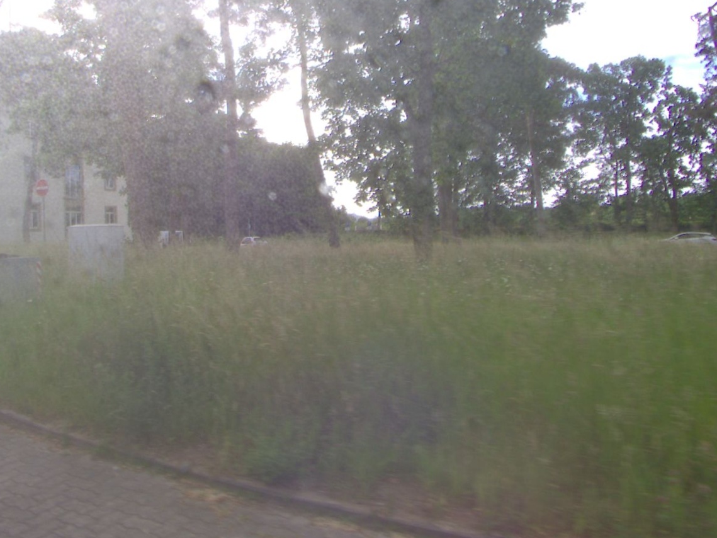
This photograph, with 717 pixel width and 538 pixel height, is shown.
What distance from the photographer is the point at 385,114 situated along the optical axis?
21337mm

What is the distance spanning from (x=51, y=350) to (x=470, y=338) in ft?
12.8

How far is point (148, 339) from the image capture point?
452 centimetres

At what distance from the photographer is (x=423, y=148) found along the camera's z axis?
61.1 feet

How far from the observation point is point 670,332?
3.51 metres

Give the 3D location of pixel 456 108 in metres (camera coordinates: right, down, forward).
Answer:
(2.95, -4.69, 19.21)

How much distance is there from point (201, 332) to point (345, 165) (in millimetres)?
15724

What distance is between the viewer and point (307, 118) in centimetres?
3440

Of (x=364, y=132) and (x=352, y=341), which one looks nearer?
(x=352, y=341)

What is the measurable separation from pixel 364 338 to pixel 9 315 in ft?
13.9

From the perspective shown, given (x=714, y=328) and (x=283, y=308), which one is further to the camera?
(x=283, y=308)

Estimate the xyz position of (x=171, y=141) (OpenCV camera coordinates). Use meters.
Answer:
(-6.81, -4.47, 21.76)

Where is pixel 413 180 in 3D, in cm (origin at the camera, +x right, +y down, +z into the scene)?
(180, -288, 2116)

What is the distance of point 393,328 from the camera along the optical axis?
3905 mm

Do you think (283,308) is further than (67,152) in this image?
No

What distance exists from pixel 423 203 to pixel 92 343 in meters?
14.4

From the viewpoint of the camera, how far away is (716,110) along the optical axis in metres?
49.7

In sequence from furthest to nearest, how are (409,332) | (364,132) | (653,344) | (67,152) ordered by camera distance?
(67,152) > (364,132) > (409,332) > (653,344)

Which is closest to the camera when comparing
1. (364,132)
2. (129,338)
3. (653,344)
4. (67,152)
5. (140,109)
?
(653,344)

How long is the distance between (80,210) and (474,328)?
53.1 meters

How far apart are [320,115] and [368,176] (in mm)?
5274

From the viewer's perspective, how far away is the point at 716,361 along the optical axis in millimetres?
3716

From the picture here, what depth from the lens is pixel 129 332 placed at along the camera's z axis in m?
4.57
